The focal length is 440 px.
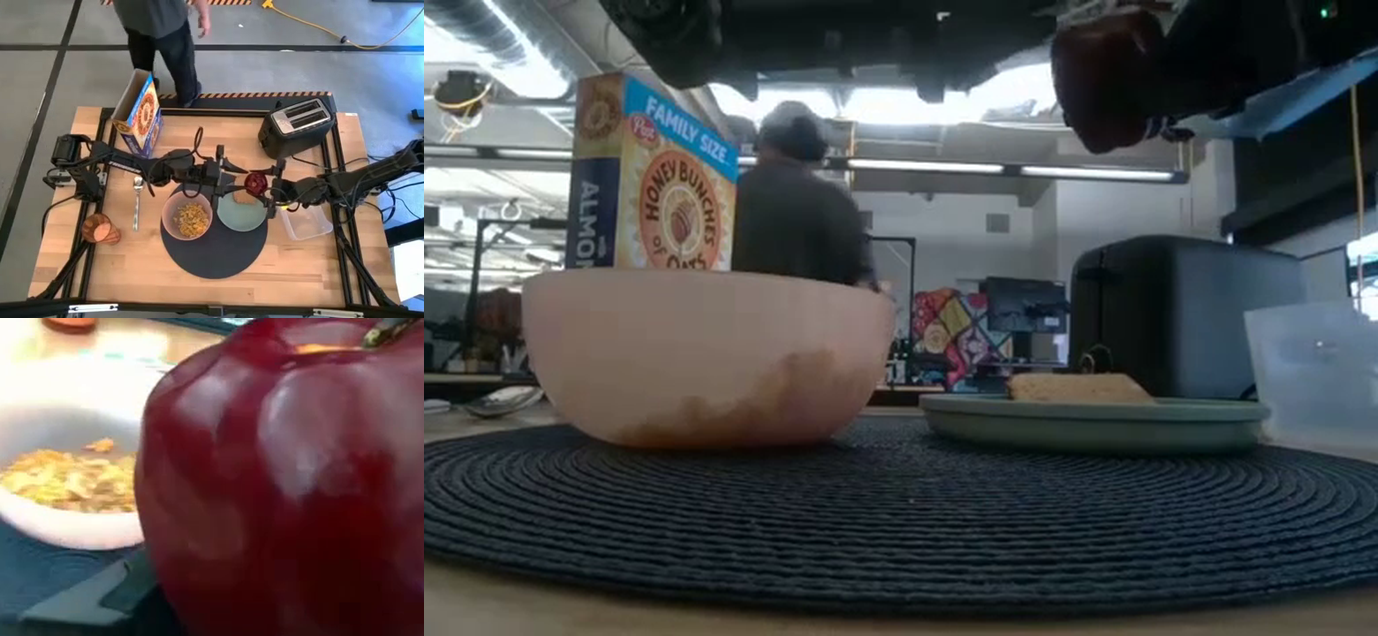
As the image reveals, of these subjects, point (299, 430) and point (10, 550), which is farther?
point (10, 550)

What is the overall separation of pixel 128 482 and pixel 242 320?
1.203 feet

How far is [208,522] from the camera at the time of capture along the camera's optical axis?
6.3 centimetres

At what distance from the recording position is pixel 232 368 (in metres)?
0.065

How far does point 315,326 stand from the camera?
7.3cm

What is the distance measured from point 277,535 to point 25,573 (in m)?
0.281

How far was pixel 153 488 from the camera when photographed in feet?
0.223

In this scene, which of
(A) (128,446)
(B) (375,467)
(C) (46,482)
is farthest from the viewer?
(A) (128,446)

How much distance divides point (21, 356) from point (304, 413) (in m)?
0.478

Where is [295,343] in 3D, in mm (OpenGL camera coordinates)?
(14, 22, -71)

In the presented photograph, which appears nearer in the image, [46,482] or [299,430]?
[299,430]

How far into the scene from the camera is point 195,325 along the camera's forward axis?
604 mm

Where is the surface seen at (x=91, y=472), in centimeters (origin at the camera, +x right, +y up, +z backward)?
(-8.6, 0.4, -34.3)

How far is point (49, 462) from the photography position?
0.342 m

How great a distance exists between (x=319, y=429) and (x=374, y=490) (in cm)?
1.0

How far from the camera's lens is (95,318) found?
1.743ft

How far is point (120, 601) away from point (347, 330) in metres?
0.056

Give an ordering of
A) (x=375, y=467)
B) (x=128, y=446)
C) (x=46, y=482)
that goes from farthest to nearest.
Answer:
(x=128, y=446) → (x=46, y=482) → (x=375, y=467)

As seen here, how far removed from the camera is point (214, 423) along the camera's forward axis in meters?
0.061

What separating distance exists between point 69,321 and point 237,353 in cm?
50.4

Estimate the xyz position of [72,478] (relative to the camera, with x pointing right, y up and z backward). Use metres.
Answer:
(-0.094, -0.001, -0.324)

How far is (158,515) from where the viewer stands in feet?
0.224
